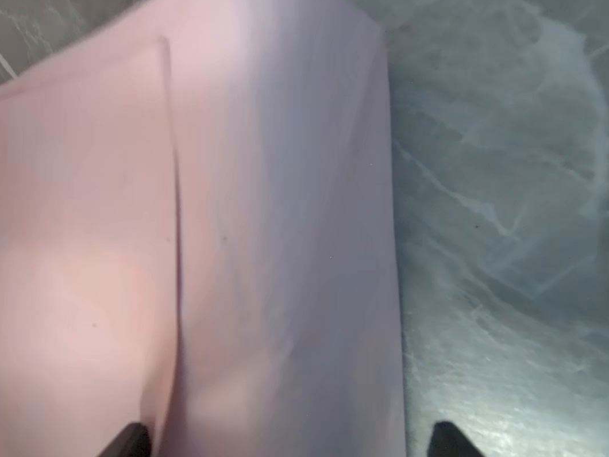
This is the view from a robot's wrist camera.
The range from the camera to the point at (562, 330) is 0.117 meters.
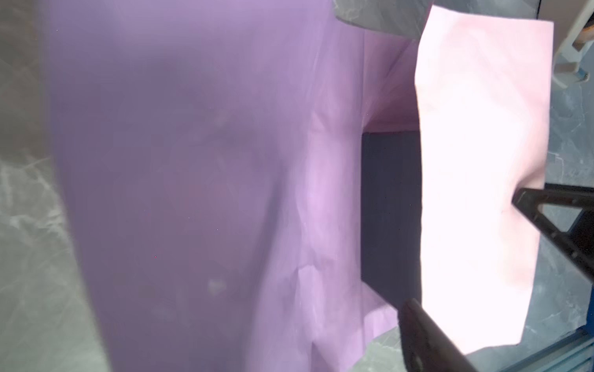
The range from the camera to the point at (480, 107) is 0.163 meters.
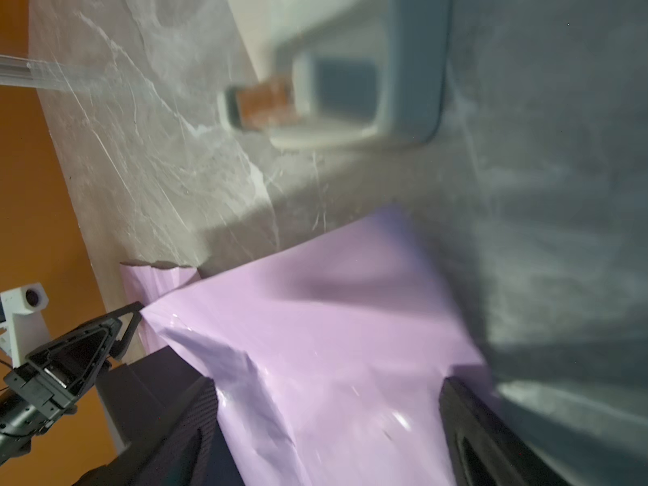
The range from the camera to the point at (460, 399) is 0.082 meters.
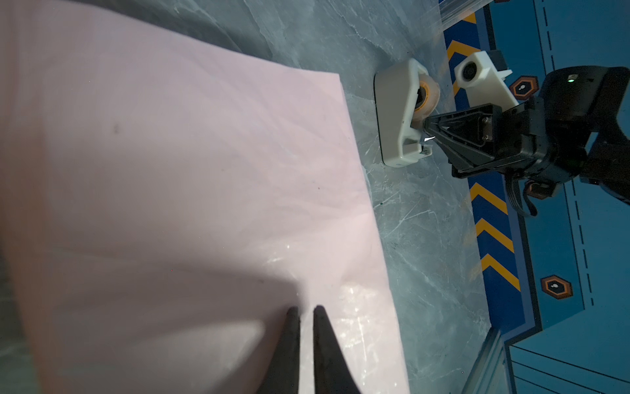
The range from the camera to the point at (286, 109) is 0.104 meters.
